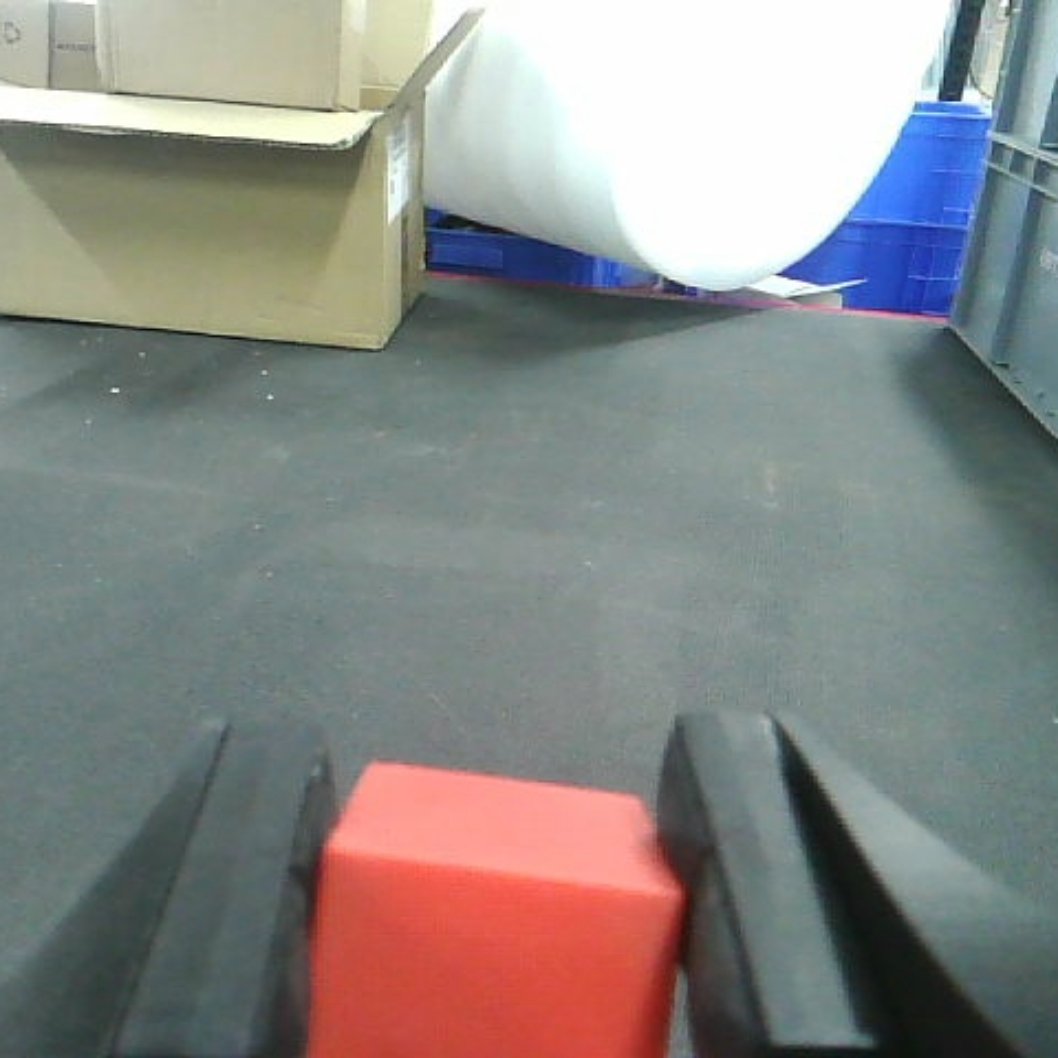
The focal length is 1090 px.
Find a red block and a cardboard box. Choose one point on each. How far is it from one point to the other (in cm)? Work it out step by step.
Red block: at (501, 913), depth ≈ 9.2 cm
Cardboard box: at (272, 54), depth ≈ 107.3 cm
Difference in the image plane ≈ 50.9 cm
Depth difference = 107.3 - 9.2 = 98.1 cm
Total distance = √(difference in the image plane² + depth difference²) = √(50.9² + 98.1²) = 110.5 cm
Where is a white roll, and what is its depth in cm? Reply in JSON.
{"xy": [693, 142], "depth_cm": 111.9}
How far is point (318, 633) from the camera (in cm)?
64.7
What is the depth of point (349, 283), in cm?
111.8
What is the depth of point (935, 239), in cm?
151.4
